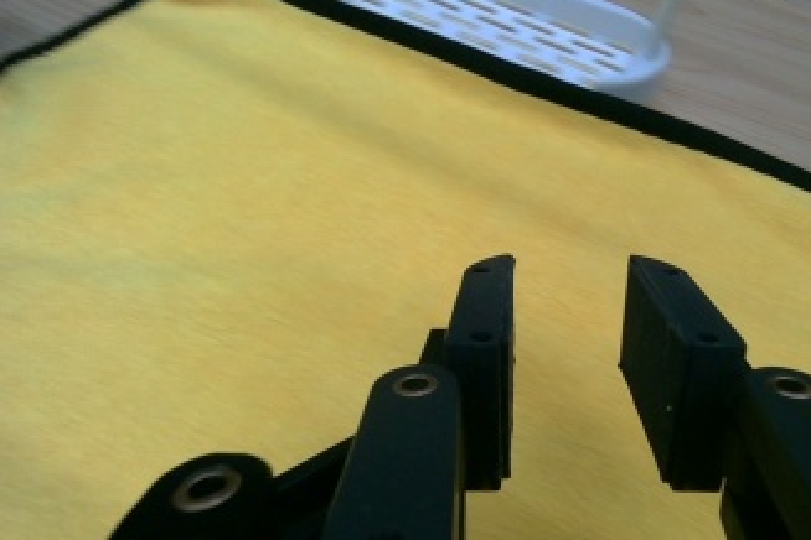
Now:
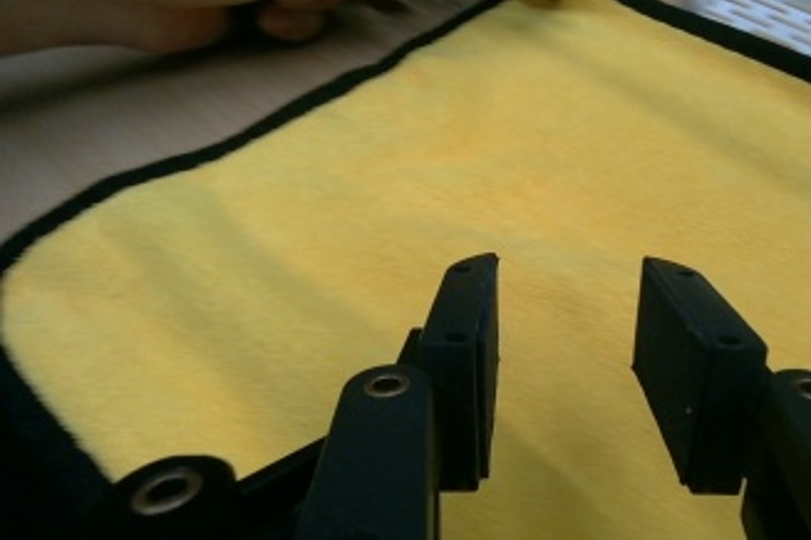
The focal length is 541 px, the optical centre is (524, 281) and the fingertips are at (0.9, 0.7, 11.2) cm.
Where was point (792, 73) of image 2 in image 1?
[429, 53]
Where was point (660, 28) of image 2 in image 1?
[309, 18]
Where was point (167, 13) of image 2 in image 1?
out of view
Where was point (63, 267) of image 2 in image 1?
out of view
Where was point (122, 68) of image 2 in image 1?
out of view
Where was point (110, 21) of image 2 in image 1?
out of view
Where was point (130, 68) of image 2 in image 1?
out of view
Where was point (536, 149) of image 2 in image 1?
[151, 160]
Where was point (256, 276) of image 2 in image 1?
out of view
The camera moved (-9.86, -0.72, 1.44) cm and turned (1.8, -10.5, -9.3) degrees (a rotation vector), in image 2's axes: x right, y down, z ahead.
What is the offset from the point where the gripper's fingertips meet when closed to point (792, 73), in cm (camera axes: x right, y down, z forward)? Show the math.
In image 1: (429, 53)
Lens distortion: small
Without the rotation = (429, 53) rotated by (-1.8, 10.5, 9.3) degrees = (565, 71)
Parallax in x = 565 − 792 = -227 px
Pixels from centre = 565 − 524 = 41 px
Depth = (focal length × move right − pixels from centre × move ahead) ÷ parallax = (541 × (-9.86) − 41 × 1.44) ÷ (-227) = (-5334.26 − 59.04) ÷ (-227) = -5393.3 ÷ (-227) = 23.8 cm
Right of the camera ≈ 11.8 cm
Down from the camera ≈ -9.3 cm
Offset = (right, down, depth) − fingertips = (11.8, -9.3, 23.8) − (0.9, 0.7, 11.2) = (10.9, -10.0, 12.6) cm
Between the fingers? no
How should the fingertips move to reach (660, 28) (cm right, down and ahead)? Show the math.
In image 1: (309, 18)
Lens distortion: small
Without the rotation = (309, 18) rotated by (-1.8, 10.5, 9.3) degrees = (459, 29)
Parallax in x = 459 − 660 = -201 px
Pixels from centre = 459 − 524 = -65 px
Depth = (focal length × move right − pixels from centre × move ahead) ÷ parallax = (541 × (-9.86) − (-65) × 1.44) ÷ (-201) = (-5334.26 − (-93.6)) ÷ (-201) = -5240.66 ÷ (-201) = 26.1 cm
Right of the camera = (x − centre x) × depth ÷ focal length = (660 − 524) × 26.1 ÷ 541 = 6.6 cm
Down from the camera = (y − centre y) × depth ÷ focal length = (28 − 281) × 26.1 ÷ 541 = -12.2 cm
Offset = (right, down, depth) − fingertips = (6.6, -12.2, 26.1) − (0.9, 0.7, 11.2) = (5.7, -12.9, 14.9) cm
Between the fingers? no
